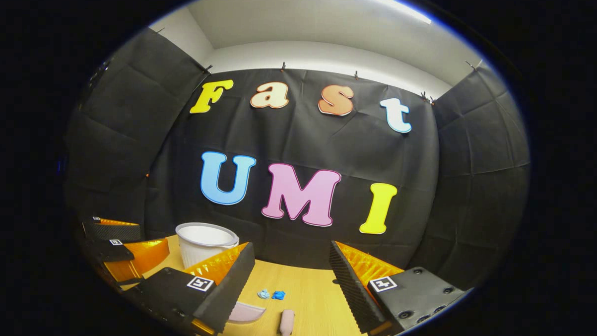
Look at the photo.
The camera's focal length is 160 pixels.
Q1. What distance is point 404,123 from the camera at?
a) 149.9 centimeters
b) 80.6 centimeters
A1. b

Q2. Estimate the camera's range to point 368,127.
a) 80.1 centimeters
b) 55.6 centimeters
A2. a

Q3. What depth would a depth sensor at the camera report for point 411,163?
a) 74.3 centimeters
b) 132.5 centimeters
c) 236.4 centimeters
d) 421.6 centimeters
A3. a

Q4. Please tell me whether point 305,182 or point 327,84 is farther from the camera.
a) point 327,84
b) point 305,182
A4. a

Q5. Point 286,117 — depth?
a) 44.4 centimeters
b) 82.0 centimeters
A5. b

Q6. How far is point 401,91 from where the picture was taken?
a) 127.5 centimeters
b) 87.8 centimeters
A6. b

Q7. Find the real distance, not the image one, between point 401,91 and point 404,123.
a) 17.8 centimeters
b) 36.8 centimeters
c) 8.6 centimeters
d) 4.2 centimeters
A7. b

